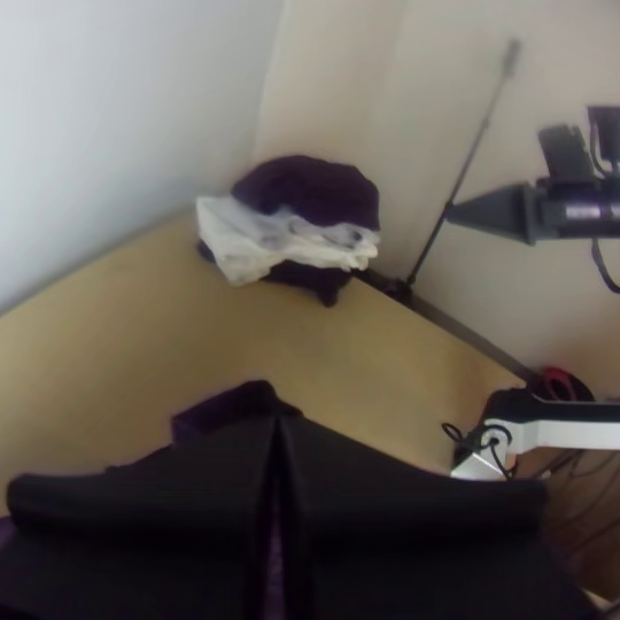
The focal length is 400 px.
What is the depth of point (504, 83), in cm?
89.7
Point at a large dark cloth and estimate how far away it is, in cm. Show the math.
Position in the image: (316, 186)
Edge pixels: (244, 176), (378, 204)
Span in the image = sqrt((378 - 244)^2 + (204 - 176)^2) = 137 px
Actual span ≈ 22.1 cm
Depth = focal length * actual span / span in the image = 400 * 22.1 / 137 = 64.5 cm
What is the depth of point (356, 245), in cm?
63.7
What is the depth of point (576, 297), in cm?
155.1
